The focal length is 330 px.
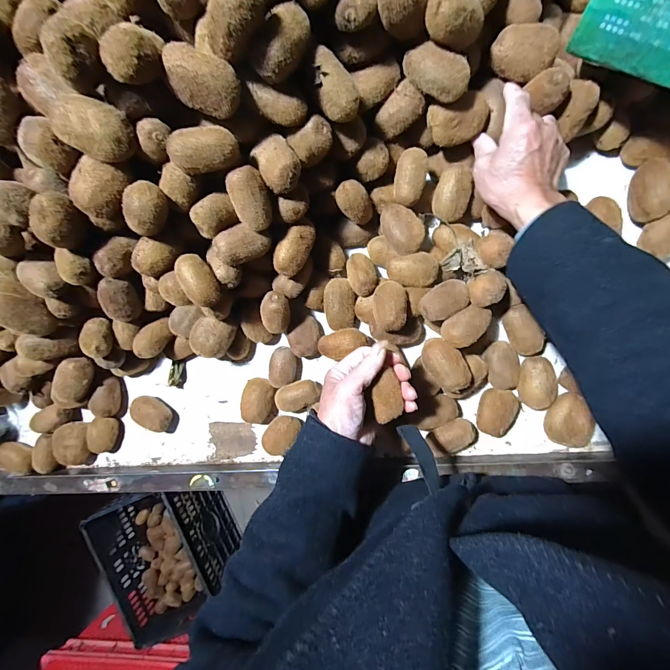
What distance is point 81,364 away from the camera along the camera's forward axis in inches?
19.56

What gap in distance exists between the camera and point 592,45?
1.063 feet

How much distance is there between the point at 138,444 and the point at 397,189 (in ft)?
1.876

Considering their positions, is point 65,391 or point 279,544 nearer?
point 279,544

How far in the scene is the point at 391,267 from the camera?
428mm

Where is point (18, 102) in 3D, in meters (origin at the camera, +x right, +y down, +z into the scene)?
(-0.309, -0.226, 0.326)

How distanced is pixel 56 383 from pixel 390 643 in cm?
56.9

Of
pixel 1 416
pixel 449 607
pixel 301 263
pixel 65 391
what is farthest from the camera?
pixel 1 416

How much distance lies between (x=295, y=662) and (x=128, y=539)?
61.00 inches

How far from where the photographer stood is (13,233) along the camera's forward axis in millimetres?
370

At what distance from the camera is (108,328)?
0.464 metres

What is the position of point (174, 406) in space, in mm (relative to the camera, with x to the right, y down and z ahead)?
(-261, 117, 544)

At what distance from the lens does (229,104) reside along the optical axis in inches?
11.99

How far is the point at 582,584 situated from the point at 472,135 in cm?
42.0

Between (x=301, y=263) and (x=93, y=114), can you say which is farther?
(x=301, y=263)

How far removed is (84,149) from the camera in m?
0.306

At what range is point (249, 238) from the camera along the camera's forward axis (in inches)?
14.87

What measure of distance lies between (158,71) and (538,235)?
373 mm

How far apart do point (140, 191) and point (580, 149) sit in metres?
0.528

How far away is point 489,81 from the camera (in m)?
0.384

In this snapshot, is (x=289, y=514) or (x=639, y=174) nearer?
(x=289, y=514)

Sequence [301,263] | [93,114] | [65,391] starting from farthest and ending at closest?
1. [65,391]
2. [301,263]
3. [93,114]

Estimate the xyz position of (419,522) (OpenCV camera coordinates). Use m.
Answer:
(0.057, 0.127, 0.225)
